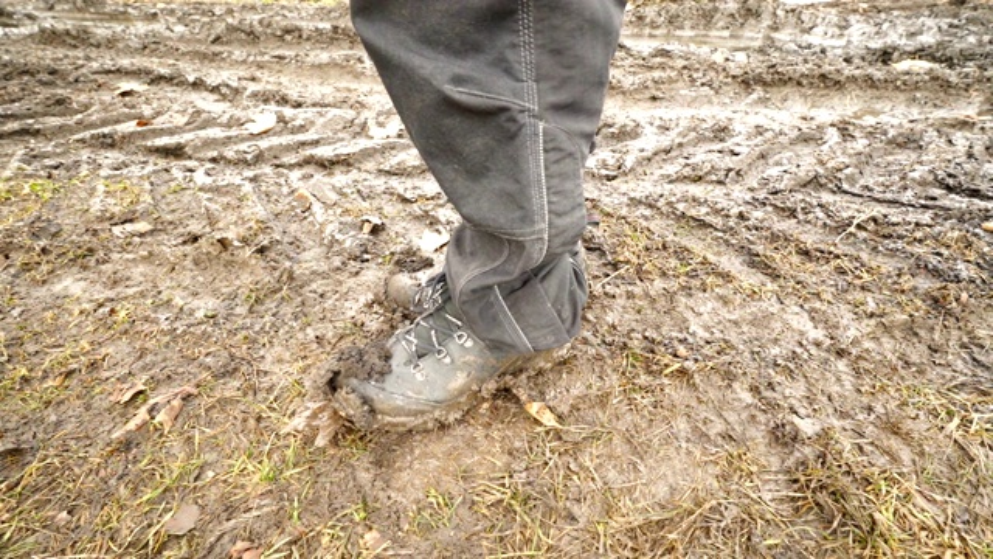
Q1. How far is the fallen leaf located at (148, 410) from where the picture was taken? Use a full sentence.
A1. Relative to the camera, the fallen leaf located at (148, 410) sits at a depth of 727 mm.

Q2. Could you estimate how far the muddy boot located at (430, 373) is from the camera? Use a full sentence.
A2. The image puts the muddy boot located at (430, 373) at a depth of 685 mm.

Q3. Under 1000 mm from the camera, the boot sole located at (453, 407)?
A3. Yep.

